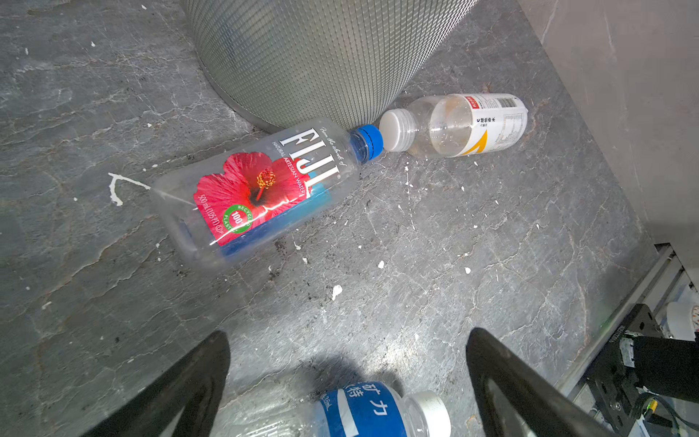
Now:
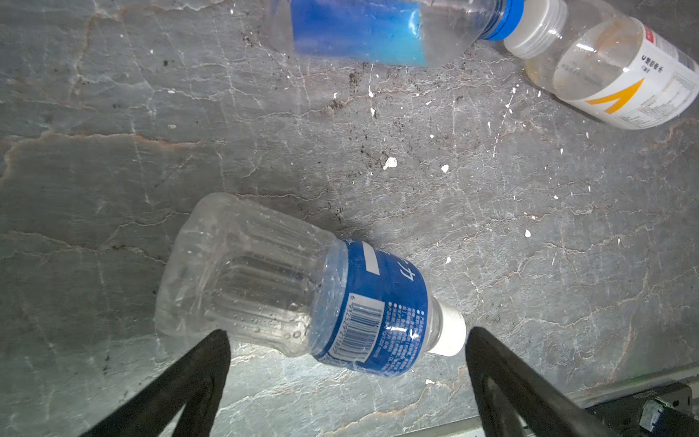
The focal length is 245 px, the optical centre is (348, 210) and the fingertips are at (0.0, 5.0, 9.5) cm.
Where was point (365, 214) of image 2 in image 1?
[333, 348]
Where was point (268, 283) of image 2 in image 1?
out of view
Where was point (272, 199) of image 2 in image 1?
[251, 391]
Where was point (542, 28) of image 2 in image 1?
[402, 132]
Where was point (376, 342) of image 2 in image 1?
out of view
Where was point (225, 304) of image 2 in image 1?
out of view
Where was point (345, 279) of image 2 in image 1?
out of view
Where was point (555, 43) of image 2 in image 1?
[417, 133]
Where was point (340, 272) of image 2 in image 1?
out of view
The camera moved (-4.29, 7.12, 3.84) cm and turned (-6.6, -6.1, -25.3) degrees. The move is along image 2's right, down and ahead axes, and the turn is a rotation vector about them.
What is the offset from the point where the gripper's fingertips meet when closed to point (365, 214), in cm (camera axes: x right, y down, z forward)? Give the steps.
Same point in image 1: (333, 348)
Lens distortion: small, but non-square pixels can throw off triangulation
Estimated depth: about 18.0 cm
Right of the camera = (x - centre x) * depth / focal length = (365 - 348) * 18.0 / 245 = 1.2 cm
Down from the camera = (y - centre y) * depth / focal length = (214 - 210) * 18.0 / 245 = 0.3 cm
Offset = (right, down, depth) - fingertips = (1.2, 0.3, 18.0) - (0.0, 5.0, 9.5) = (1.2, -4.7, 8.5) cm
Is that point where the fingertips would close? no
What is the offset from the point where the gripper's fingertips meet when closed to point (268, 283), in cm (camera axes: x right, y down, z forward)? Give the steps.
Same point in image 1: out of view, so can't triangulate
Estimated depth: about 10.1 cm
Right of the camera: about -3.3 cm
Down from the camera: about 2.8 cm
Offset = (right, down, depth) - fingertips = (-3.3, 2.8, 10.1) - (0.0, 5.0, 9.5) = (-3.3, -2.2, 0.6) cm
Is that point where the fingertips would close? no
